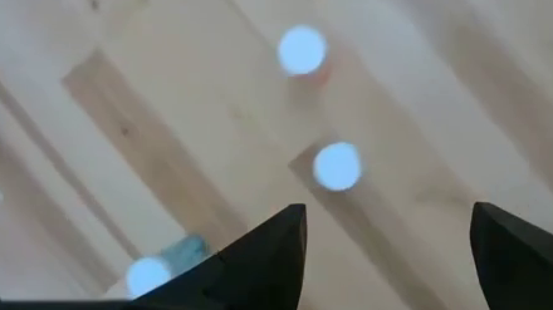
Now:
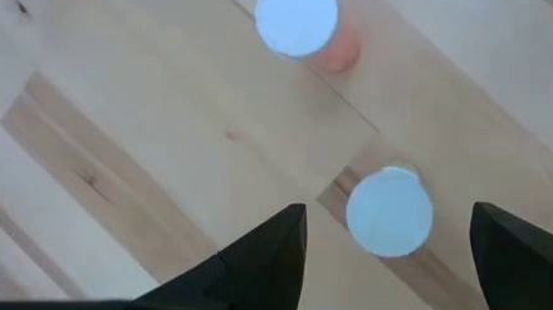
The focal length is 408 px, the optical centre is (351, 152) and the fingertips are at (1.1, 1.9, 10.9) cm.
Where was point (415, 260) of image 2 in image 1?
[342, 201]
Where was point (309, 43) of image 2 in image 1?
[307, 70]
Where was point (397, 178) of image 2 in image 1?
[343, 146]
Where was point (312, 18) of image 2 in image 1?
[310, 56]
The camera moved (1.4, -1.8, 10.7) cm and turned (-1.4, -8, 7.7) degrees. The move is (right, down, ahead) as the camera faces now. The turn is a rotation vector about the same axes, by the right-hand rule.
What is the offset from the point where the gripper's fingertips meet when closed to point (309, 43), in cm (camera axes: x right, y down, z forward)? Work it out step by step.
Same point in image 1: (307, 70)
Lens distortion: small
With the camera's turn undone = (307, 70) rotated by (1.4, 8, -7.7) degrees = (353, 63)
Shift in x = 353 − 309 = 44 px
Pixels from centre = 353 − 351 = 2 px
Depth = (focal length × move right − pixels from centre × move ahead) ÷ shift = (408 × 1.4 − 2 × 10.7) ÷ 44 = (571.2 − 21.4) ÷ 44 = 549.8 ÷ 44 = 12.5 cm
Right of the camera = (x − centre x) × depth ÷ focal length = (309 − 351) × 12.5 ÷ 408 = -1.3 cm
Down from the camera = (y − centre y) × depth ÷ focal length = (43 − 152) × 12.5 ÷ 408 = -3.3 cm
From the fingertips = (right, down, depth) − fingertips = (-1.3, -3.3, 12.5) − (1.1, 1.9, 10.9) = (-2.4, -5.2, 1.6) cm
If I closed now, would that point be between the fingertips? no
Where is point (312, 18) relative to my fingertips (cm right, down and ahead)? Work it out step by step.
Same point in image 1: (310, 56)
Lens distortion: small
With the camera's turn undone = (310, 56) rotated by (1.4, 8, -7.7) degrees = (354, 49)
Shift in x = 354 − 312 = 42 px
Pixels from centre = 354 − 351 = 3 px
Depth = (focal length × move right − pixels from centre × move ahead) ÷ shift = (408 × 1.4 − 3 × 10.7) ÷ 42 = (571.2 − 32.1) ÷ 42 = 539.1 ÷ 42 = 12.8 cm
Right of the camera = (x − centre x) × depth ÷ focal length = (312 − 351) × 12.8 ÷ 408 = -1.2 cm
Down from the camera = (y − centre y) × depth ÷ focal length = (18 − 152) × 12.8 ÷ 408 = -4.2 cm
From the fingertips = (right, down, depth) − fingertips = (-1.2, -4.2, 12.8) − (1.1, 1.9, 10.9) = (-2.3, -6.1, 1.9) cm
If I closed now, would that point be between the fingertips? no
